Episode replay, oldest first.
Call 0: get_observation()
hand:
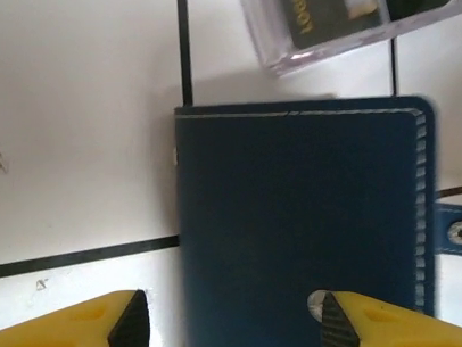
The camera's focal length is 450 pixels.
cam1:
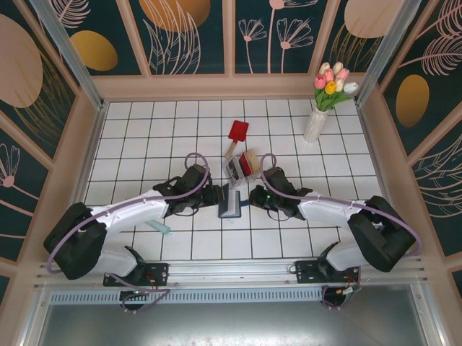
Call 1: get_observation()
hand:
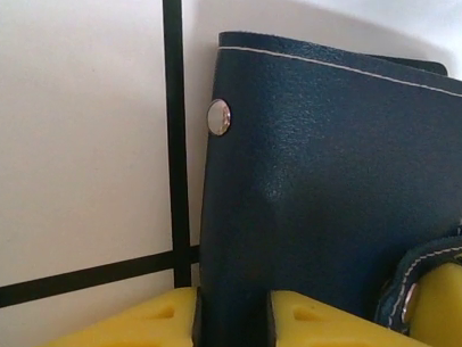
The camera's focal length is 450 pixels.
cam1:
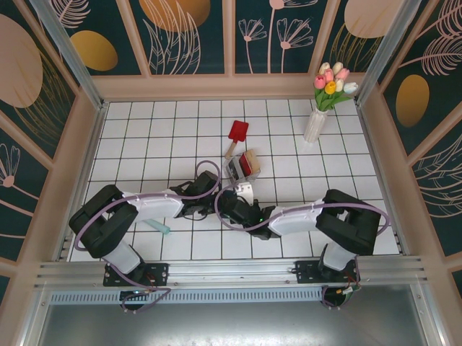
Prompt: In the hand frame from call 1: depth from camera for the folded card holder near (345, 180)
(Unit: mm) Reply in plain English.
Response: It's roughly 90 millimeters from the lens.

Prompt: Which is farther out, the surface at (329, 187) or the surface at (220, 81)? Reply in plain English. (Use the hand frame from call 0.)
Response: That would be the surface at (220, 81).

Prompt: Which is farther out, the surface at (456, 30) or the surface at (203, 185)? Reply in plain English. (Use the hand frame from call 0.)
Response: The surface at (456, 30) is further.

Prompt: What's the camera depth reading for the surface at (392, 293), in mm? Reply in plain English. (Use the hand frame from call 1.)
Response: Its depth is about 100 millimeters.

